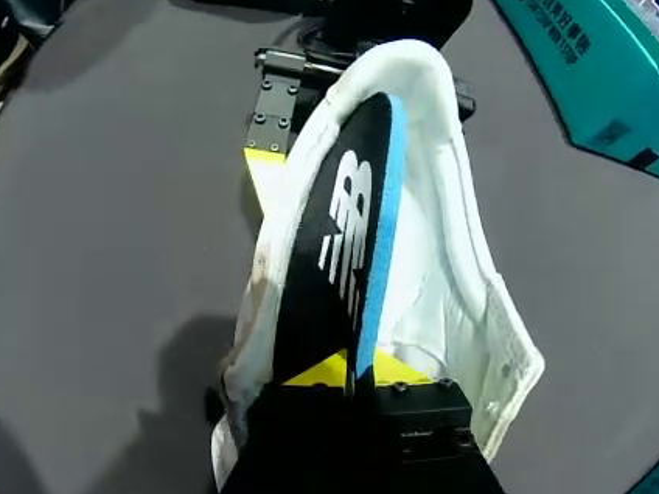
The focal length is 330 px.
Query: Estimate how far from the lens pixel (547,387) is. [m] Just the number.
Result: 0.189
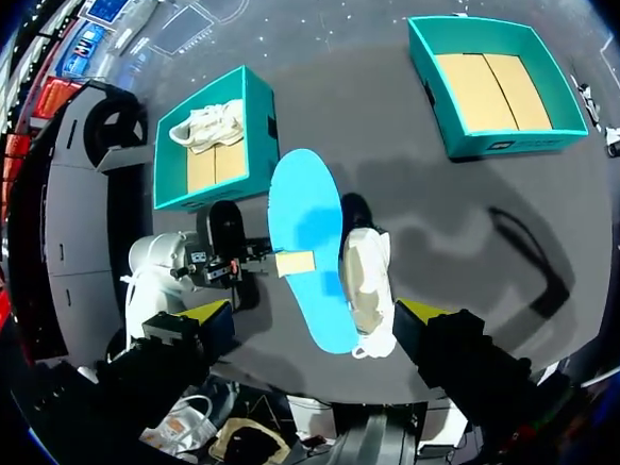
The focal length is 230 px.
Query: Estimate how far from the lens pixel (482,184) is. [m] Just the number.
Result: 0.375
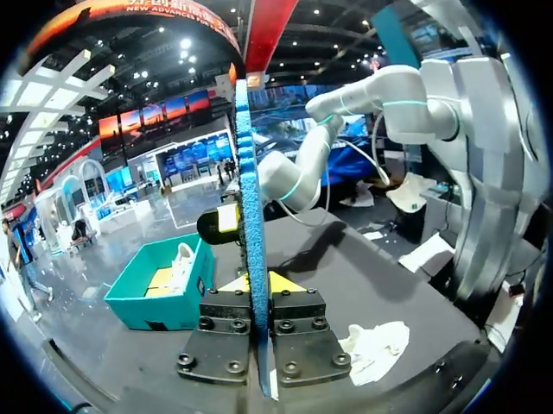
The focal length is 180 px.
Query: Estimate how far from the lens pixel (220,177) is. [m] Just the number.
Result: 6.585
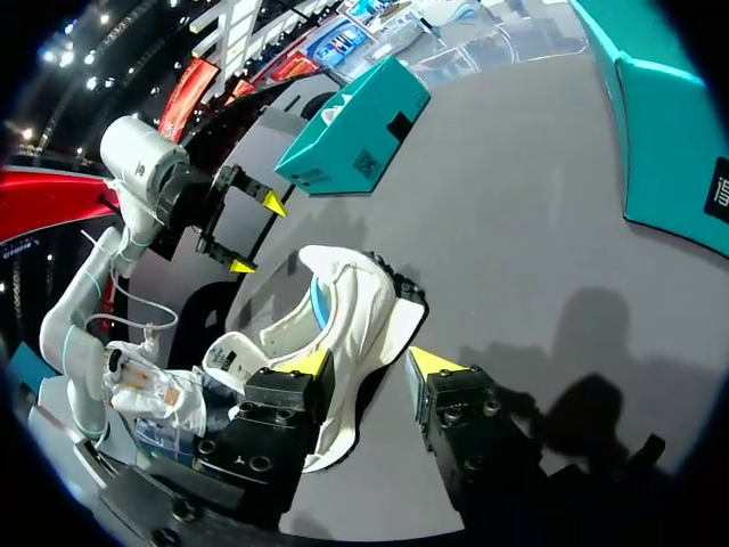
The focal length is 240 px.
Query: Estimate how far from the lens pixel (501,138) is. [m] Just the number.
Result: 0.256
